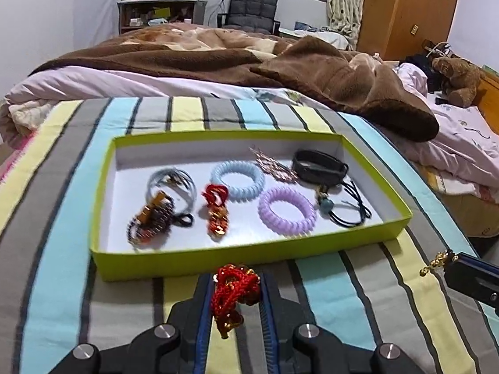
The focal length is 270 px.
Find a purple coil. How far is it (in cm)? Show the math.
Position in the image: (286, 227)
Opposite edges: (259, 198), (314, 225)
Span in pixels = sqrt((314 - 259)**2 + (225 - 198)**2) = 61 px
Actual span ~ 5.5 cm
Depth = focal length * actual span / span in pixels = 270 * 5.5 / 61 = 24.3 cm
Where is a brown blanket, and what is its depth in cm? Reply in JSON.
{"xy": [349, 81], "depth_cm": 61.1}
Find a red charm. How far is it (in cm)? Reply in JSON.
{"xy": [215, 195], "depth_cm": 23.2}
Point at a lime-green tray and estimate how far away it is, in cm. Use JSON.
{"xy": [184, 251], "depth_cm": 16.5}
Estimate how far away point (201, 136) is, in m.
0.278
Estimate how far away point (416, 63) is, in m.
1.202
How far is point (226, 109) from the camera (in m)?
0.385
